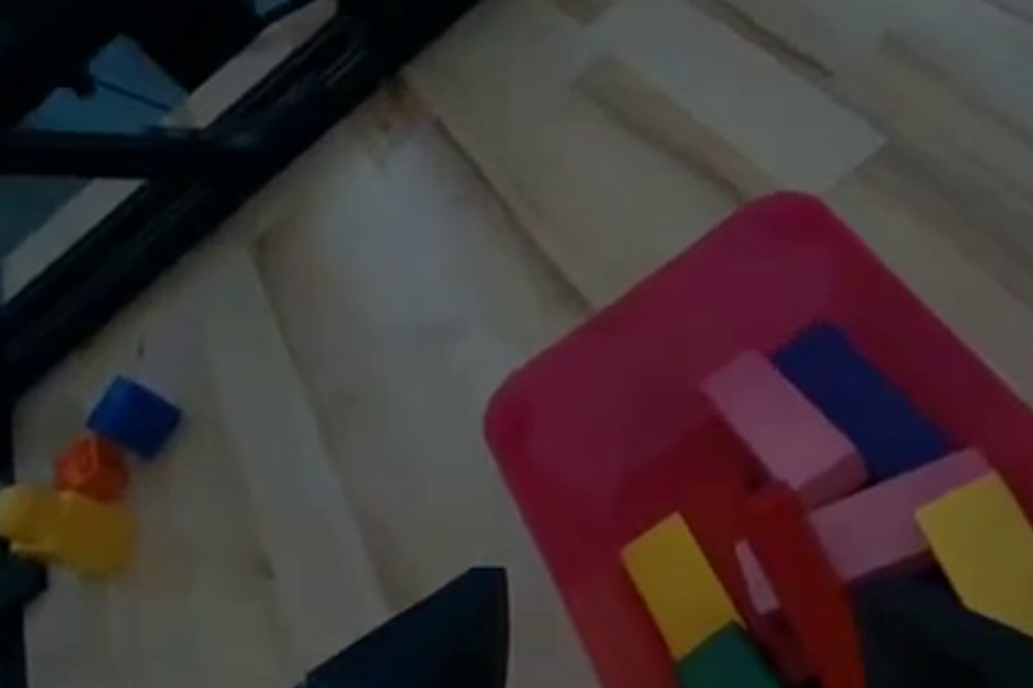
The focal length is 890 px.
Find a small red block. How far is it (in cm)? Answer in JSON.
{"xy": [88, 462], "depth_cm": 46.3}
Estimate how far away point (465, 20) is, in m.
0.55
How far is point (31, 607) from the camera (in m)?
0.47
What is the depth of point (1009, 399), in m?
0.22
